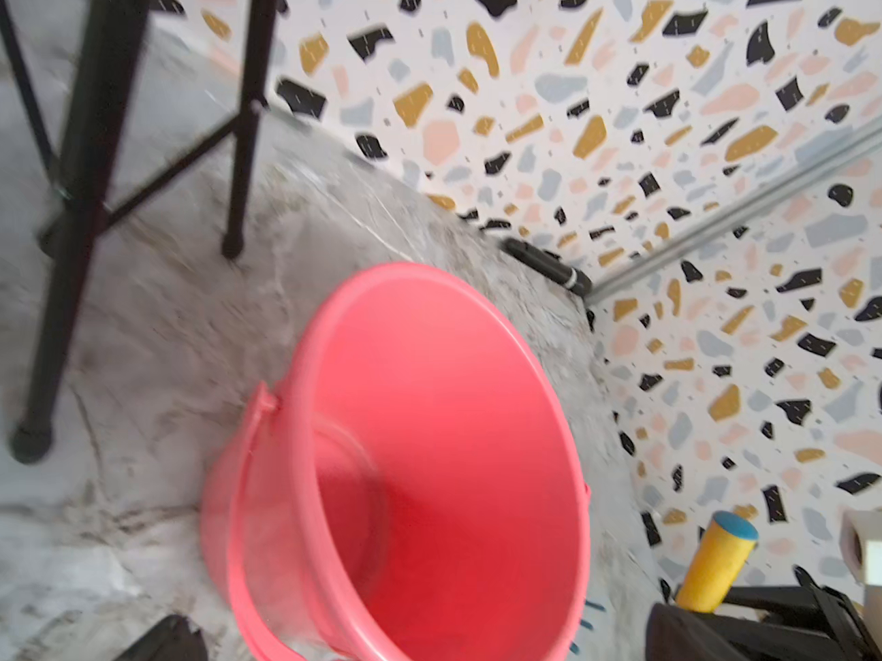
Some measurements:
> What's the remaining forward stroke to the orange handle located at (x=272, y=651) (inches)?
The orange handle located at (x=272, y=651) lies ahead of the gripper tips, along the gripper axis, by 2.8 inches.
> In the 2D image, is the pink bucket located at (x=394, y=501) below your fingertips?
No.
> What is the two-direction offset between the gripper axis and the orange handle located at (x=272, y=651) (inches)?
The alignment correction needed for the orange handle located at (x=272, y=651) in gripper coordinates is 2.7 inches to the left and 4.4 inches down.
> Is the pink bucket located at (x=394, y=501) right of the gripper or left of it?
From the hand's current position, the pink bucket located at (x=394, y=501) is to the left.
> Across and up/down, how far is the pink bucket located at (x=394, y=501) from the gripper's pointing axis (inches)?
The sideways and vertical offset from the gripper's axis to the pink bucket located at (x=394, y=501) is 1.0 inches to the left and 7.0 inches down.
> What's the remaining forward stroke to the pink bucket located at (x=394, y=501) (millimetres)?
Depth-wise, along the approach, the pink bucket located at (x=394, y=501) lies in front of the fingers by 240 millimetres.
